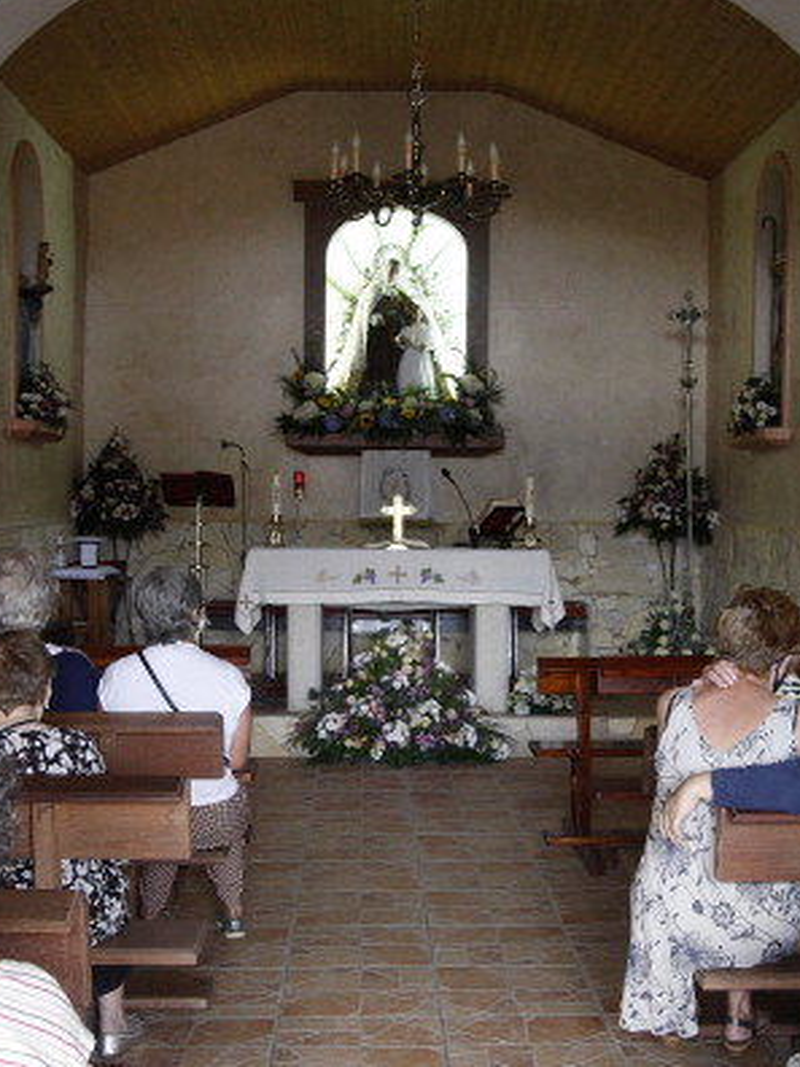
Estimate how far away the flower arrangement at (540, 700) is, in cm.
732.4
